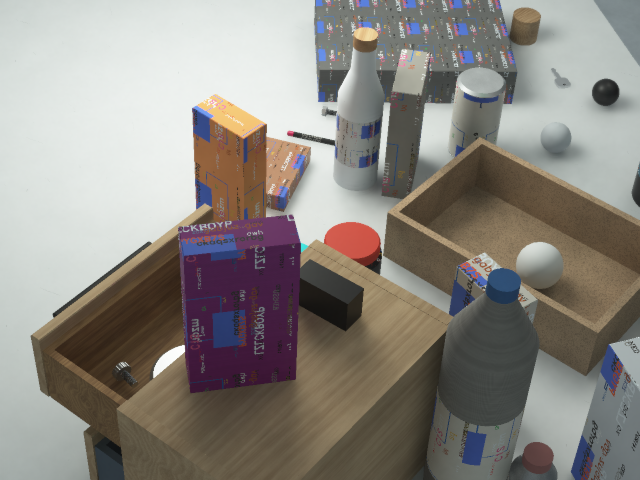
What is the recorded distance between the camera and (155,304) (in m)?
1.32

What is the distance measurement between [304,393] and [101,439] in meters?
0.24

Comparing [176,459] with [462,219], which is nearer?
[176,459]

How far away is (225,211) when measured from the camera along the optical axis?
1.58 metres

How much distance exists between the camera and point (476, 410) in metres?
1.19

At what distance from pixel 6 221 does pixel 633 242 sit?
0.80 metres

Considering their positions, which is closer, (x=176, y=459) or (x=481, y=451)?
(x=176, y=459)

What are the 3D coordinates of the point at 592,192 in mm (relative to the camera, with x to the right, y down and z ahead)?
(370, -65, 1693)

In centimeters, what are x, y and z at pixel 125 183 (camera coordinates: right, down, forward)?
(-26.1, -7.6, 167.0)

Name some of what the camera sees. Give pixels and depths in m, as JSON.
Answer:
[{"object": "box", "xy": [229, 160], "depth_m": 1.512}]

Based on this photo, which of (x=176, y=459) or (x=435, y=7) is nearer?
(x=176, y=459)

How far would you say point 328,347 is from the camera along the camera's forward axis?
1.18m

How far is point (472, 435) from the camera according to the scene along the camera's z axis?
1.21 metres

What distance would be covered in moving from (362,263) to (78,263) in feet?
1.24

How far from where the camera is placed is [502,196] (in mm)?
1666

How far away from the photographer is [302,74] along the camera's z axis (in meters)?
1.86

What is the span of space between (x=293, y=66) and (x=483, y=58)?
28.5 centimetres

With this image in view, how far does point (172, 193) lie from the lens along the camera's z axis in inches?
65.30
